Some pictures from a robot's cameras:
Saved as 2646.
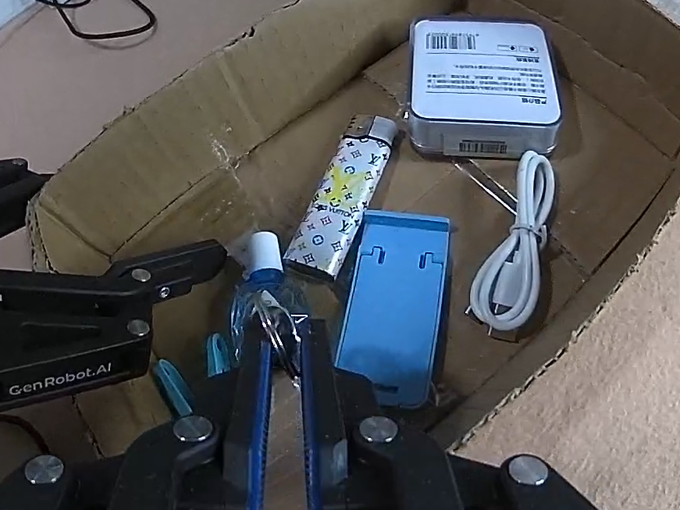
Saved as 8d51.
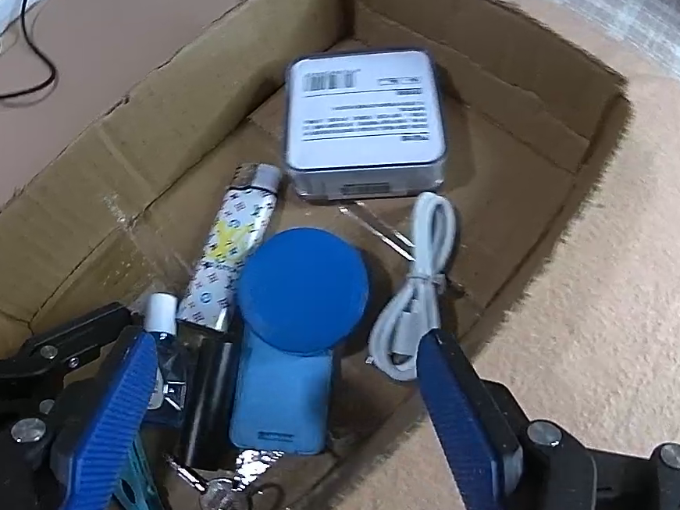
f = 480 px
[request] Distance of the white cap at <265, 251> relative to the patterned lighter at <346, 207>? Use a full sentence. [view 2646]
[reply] The segment joining the patterned lighter at <346, 207> and the white cap at <265, 251> has a length of 38 mm.
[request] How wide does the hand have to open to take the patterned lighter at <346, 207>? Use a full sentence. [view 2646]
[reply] Edge to edge, the patterned lighter at <346, 207> spans 23 mm.
